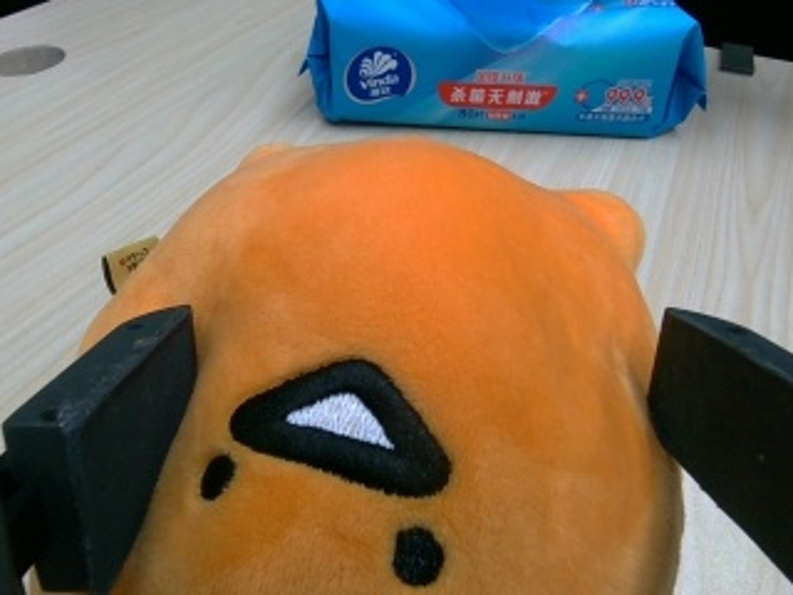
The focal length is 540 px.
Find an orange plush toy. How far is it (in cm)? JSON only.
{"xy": [415, 452], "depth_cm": 6.9}
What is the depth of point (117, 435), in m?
0.066
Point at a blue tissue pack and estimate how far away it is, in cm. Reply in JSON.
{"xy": [561, 68], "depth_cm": 27.1}
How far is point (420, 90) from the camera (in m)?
0.281
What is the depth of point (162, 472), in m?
0.077
